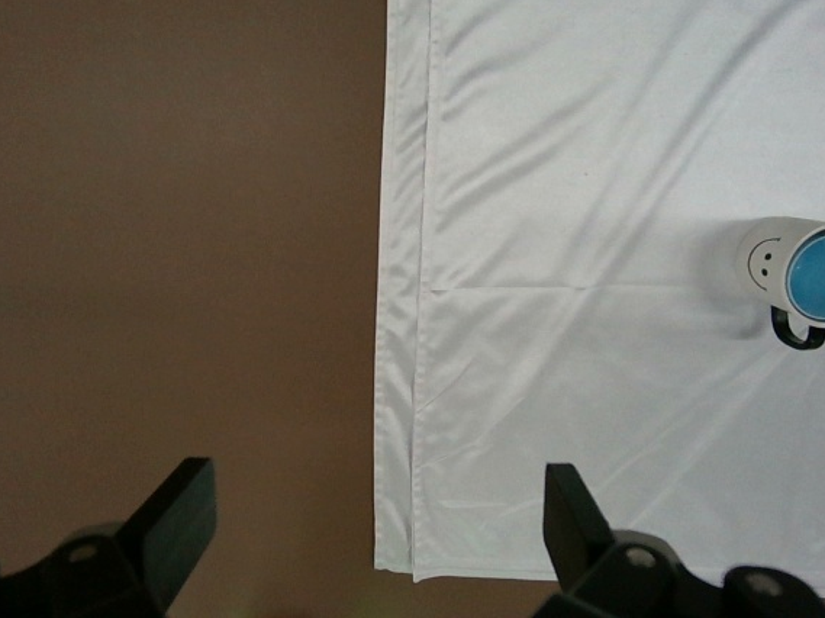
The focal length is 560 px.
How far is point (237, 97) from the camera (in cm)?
54.7
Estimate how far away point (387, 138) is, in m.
0.552
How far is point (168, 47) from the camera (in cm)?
53.8
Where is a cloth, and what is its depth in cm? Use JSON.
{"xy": [612, 95], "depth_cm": 54.1}
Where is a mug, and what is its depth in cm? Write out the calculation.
Pixel: (809, 269)
Endpoints: (805, 219), (805, 348)
Size in pixels = 348 - 219 = 129 px
Actual size ≈ 12.2 cm
Distance = focal length × actual size / size in pixels = 560 × 12.2 / 129 = 53.0 cm
